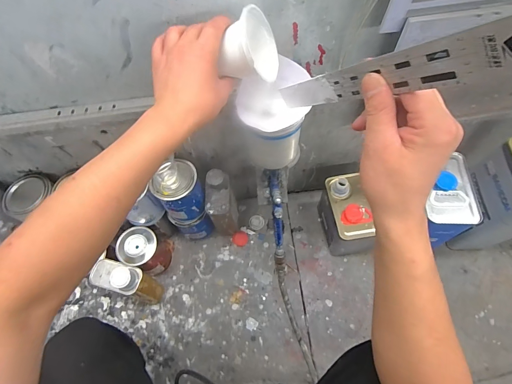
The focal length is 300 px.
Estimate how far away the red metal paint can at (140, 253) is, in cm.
81.5
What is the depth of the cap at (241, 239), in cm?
87.3
